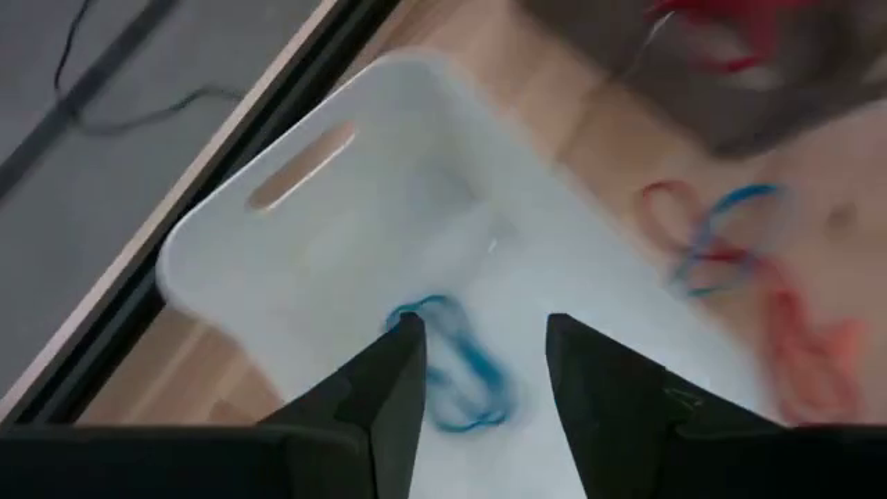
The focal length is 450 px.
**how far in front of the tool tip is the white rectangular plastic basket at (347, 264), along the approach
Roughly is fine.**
5 in.

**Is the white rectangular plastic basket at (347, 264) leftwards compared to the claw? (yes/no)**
Yes.

